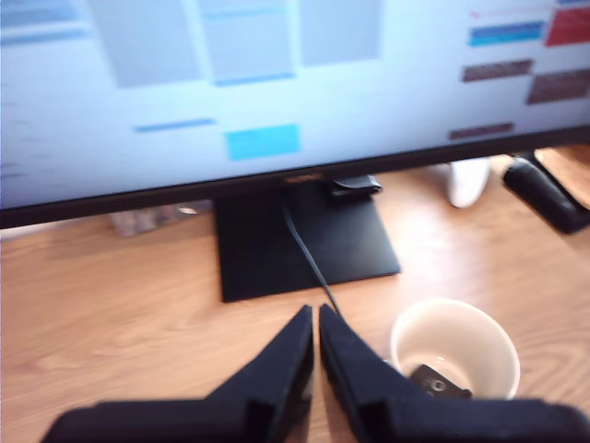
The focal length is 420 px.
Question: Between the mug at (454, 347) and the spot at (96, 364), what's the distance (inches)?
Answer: 12.4

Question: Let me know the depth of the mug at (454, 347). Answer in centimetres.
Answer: 34.2

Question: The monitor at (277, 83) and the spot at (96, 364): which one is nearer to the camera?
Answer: monitor at (277, 83)

